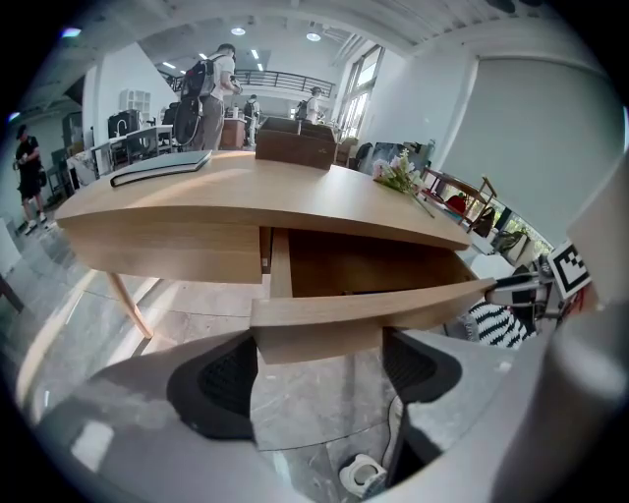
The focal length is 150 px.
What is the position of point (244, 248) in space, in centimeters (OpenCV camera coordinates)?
(-8.4, -0.8, 15.7)

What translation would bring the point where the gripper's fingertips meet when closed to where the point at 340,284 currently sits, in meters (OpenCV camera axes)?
(0.023, -0.013, 0.094)

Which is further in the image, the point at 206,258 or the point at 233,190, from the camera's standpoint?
the point at 206,258

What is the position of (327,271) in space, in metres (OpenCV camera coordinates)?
(0.013, 0.023, 0.213)

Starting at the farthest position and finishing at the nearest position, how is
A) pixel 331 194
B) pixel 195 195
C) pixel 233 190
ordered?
pixel 331 194 > pixel 233 190 > pixel 195 195

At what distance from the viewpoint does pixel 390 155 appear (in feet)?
4.117

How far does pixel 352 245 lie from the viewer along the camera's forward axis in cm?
26.8

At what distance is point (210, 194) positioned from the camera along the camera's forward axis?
10.9 cm

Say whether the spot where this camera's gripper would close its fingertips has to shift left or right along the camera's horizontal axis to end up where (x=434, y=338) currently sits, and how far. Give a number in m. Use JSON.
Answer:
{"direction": "right", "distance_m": 0.045}

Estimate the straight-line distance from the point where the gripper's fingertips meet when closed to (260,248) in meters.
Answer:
0.112

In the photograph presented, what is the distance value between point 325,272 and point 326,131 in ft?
1.358

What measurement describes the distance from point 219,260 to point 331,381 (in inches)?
17.36

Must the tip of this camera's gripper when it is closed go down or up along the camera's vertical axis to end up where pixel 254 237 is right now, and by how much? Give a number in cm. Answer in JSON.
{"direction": "up", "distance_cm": 7.3}

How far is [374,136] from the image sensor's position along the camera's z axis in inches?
88.03

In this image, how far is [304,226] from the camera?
0.392 ft

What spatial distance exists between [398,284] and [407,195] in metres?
0.331

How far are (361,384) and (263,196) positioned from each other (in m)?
0.535

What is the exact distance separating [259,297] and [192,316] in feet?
0.821

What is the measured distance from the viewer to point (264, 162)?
0.895 feet

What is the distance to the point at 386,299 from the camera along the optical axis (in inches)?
4.08

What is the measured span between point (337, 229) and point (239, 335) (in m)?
0.106

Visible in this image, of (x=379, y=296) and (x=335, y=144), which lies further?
(x=335, y=144)

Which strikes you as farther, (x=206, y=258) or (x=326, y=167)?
(x=326, y=167)

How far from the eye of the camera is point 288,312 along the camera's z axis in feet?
0.241

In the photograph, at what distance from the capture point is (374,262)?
25.2 centimetres

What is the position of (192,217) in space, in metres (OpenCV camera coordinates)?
(-0.098, -0.030, 0.093)

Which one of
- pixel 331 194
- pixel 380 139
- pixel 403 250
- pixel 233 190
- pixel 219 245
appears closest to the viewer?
pixel 233 190
